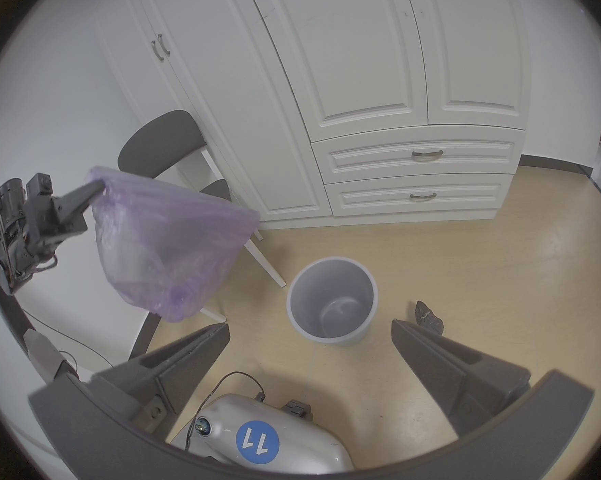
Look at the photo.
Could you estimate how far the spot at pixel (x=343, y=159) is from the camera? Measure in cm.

Approx. 59.4 cm

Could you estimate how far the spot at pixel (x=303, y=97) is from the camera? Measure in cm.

Approx. 45.8 cm

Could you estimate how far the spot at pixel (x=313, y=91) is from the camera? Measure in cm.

Approx. 43.7 cm

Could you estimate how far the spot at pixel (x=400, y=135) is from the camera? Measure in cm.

Approx. 46.6 cm

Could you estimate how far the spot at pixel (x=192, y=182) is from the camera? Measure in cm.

Approx. 88.2 cm

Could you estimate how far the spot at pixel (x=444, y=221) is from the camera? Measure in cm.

Approx. 66.7 cm

